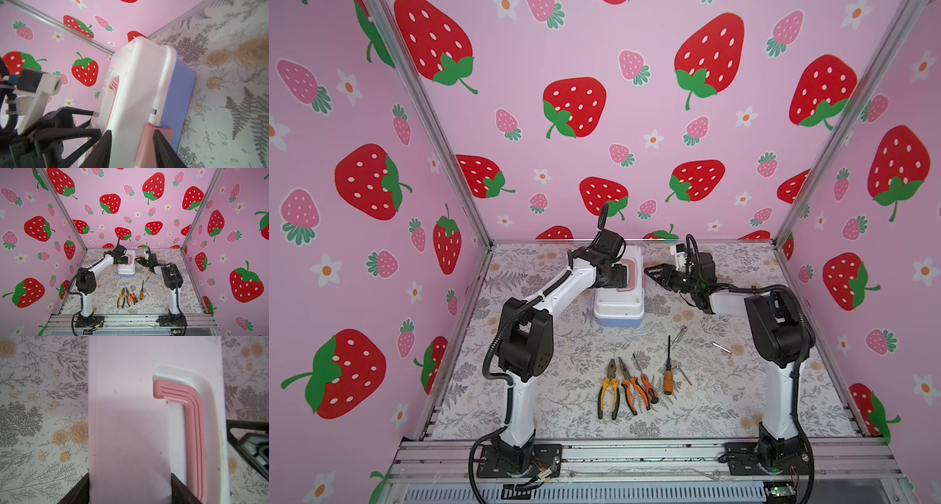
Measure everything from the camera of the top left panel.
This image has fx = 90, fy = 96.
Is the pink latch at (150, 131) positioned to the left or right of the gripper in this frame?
Right
